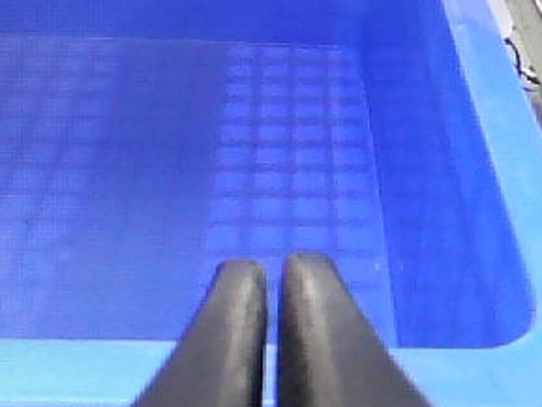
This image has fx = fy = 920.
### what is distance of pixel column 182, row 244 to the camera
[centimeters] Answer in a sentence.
Its depth is about 43.9 cm.

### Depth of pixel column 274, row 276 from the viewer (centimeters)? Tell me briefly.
Close to 11.1 cm.

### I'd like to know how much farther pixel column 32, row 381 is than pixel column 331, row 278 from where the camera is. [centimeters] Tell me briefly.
Around 6.4 cm, I think.

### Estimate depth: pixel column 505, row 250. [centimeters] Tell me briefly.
21.7 cm from the camera.

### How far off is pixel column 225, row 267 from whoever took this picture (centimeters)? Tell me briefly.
Estimated at 11.3 cm.

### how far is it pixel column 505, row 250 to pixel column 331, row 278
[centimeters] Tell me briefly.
~11.7 cm

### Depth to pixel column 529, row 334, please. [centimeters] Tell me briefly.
Looks like 18.4 cm.

